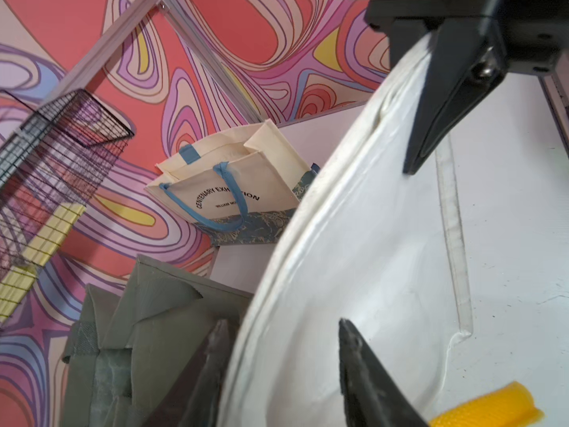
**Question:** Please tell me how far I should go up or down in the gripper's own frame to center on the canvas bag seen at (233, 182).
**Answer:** down by 124 millimeters

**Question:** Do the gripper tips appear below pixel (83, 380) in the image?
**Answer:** no

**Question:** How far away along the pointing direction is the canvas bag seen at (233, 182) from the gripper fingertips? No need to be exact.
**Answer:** 370 millimeters

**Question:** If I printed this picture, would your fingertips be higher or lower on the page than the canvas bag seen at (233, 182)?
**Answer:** lower

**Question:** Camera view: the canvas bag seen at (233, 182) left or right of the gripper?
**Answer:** left

